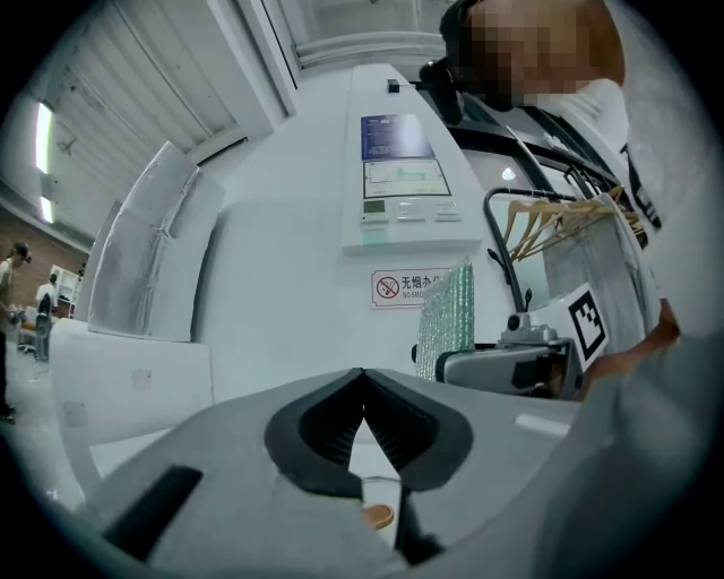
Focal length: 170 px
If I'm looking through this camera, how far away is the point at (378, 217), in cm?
50.4 centimeters
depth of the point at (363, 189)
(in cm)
54.9 centimeters
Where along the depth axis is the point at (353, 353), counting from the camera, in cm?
44.6 centimeters
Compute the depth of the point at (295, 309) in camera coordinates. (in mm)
500 millimeters
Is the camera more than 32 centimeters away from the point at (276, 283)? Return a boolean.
true
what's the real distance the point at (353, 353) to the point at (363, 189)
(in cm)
53.2 centimeters
